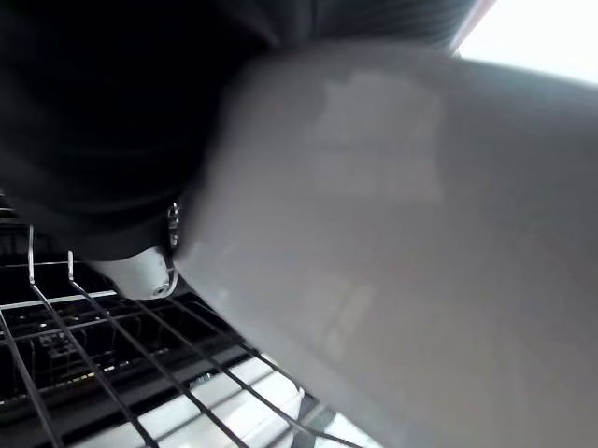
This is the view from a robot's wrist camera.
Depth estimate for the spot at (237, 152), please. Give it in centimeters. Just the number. 6.1
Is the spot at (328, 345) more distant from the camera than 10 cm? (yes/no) no
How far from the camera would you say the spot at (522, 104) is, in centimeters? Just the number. 4.2
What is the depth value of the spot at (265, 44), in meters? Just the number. 0.056
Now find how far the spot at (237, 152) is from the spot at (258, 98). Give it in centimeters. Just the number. 1.1
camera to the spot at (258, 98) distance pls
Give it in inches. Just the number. 2.3
